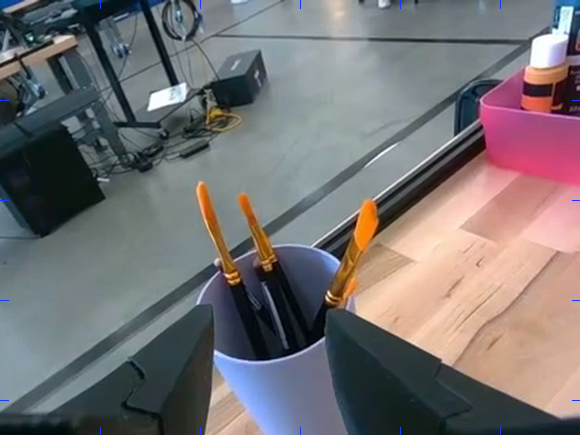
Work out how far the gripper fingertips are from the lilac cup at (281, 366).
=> 0.083 metres
